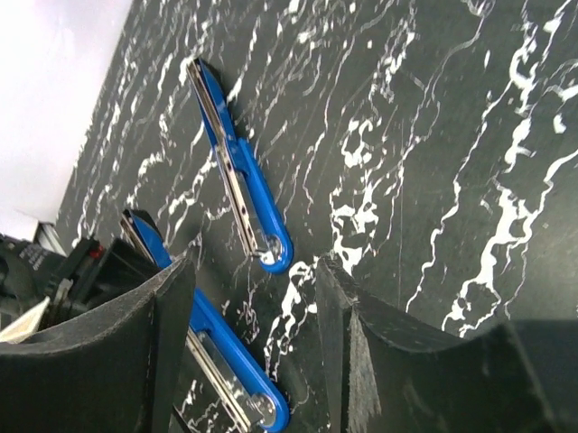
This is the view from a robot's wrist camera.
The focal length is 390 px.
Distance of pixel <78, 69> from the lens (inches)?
About 27.5in from the camera.
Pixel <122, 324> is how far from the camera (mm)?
Pixel <122, 324> sits about 81mm away.
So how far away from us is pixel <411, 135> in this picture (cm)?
Maybe 30.4cm.
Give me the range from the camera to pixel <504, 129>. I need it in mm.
About 263mm.
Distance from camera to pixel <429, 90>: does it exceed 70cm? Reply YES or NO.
NO.
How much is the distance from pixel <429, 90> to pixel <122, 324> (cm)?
It's about 28.8cm.
